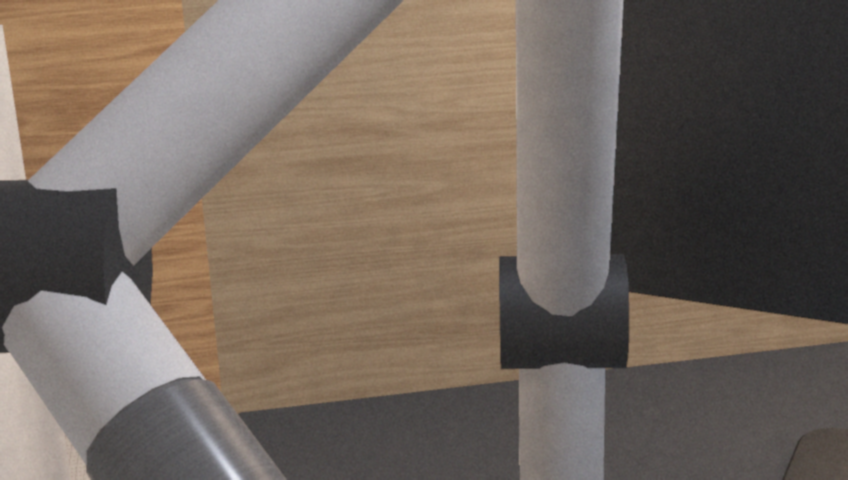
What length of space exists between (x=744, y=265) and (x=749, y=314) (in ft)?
1.003

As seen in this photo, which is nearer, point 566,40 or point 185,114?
point 185,114

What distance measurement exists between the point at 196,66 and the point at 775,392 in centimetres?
59.5

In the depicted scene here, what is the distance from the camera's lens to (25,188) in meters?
0.429

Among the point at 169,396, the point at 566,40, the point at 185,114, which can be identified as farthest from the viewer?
the point at 566,40

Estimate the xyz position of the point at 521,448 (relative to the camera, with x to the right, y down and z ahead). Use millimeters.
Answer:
(52, 110, 696)

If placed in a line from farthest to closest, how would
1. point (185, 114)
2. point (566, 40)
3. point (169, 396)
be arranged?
point (566, 40) > point (185, 114) > point (169, 396)

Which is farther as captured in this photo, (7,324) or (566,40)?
(566,40)

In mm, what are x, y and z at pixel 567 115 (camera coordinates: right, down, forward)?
(62, -54, 569)

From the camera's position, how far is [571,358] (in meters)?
0.655

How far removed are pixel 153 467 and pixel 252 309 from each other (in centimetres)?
57.0

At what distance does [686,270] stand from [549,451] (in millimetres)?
147

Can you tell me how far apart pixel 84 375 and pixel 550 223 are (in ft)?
0.877

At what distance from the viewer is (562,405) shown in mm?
668

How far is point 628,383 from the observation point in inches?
36.68

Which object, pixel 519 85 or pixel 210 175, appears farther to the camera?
pixel 519 85

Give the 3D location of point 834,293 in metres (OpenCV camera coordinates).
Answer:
(0.225, 0.029, 0.722)

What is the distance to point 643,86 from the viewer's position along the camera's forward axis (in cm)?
72.9

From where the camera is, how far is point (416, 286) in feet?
3.190

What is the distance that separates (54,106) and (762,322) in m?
1.424

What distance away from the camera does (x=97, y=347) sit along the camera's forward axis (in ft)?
1.329

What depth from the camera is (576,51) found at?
1.798 feet

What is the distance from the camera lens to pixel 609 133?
0.586m
